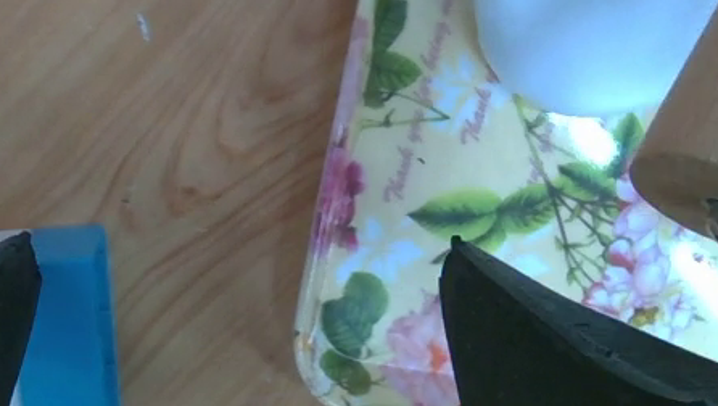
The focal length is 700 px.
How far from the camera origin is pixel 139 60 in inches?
6.78

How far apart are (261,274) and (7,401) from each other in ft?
0.272

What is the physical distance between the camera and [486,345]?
12.6 centimetres

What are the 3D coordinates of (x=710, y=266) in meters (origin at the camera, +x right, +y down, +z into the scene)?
(0.103, 0.018, 0.226)

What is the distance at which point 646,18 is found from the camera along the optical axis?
0.187m

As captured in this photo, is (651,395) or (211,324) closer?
(651,395)

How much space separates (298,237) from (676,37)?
0.111 m

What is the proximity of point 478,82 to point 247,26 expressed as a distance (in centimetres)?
6.5

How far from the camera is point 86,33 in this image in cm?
16.7

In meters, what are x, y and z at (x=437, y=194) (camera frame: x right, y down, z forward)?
(0.021, -0.003, 0.199)

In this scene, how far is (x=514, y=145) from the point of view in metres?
0.202

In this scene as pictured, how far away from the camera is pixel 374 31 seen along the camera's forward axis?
0.185 metres

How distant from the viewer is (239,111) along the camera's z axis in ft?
0.598

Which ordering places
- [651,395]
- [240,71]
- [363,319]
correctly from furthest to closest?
[363,319] → [240,71] → [651,395]

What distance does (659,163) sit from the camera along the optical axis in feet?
0.415

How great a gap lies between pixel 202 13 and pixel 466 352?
0.342 feet

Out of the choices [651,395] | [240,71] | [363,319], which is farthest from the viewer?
[363,319]

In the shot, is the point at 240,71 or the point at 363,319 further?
the point at 363,319

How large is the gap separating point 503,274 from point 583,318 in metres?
0.020

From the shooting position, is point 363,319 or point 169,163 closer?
point 169,163

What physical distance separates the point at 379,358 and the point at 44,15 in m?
0.131

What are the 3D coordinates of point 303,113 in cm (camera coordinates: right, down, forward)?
(-1.6, -2.4, 18.7)

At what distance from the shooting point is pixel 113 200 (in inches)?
7.01
